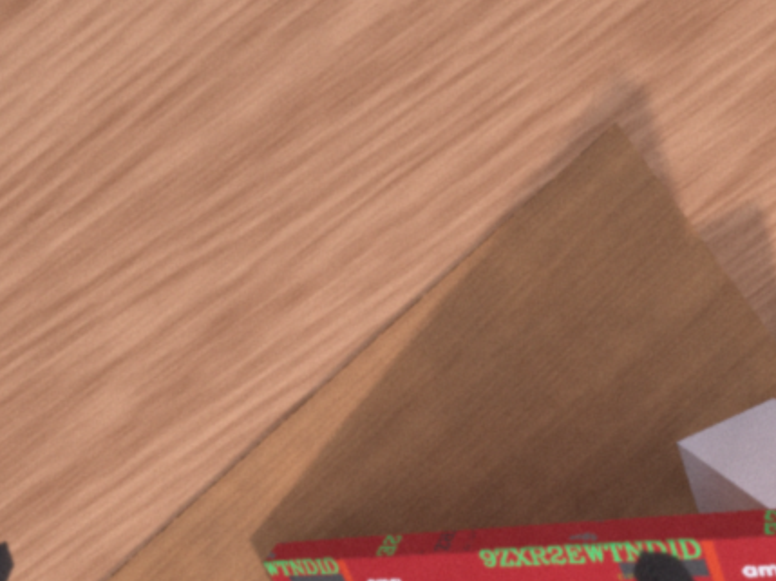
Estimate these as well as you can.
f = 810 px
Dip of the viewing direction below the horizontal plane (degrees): 73
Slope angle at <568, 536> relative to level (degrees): 89
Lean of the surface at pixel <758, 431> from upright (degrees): 0
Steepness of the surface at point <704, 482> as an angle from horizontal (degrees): 90
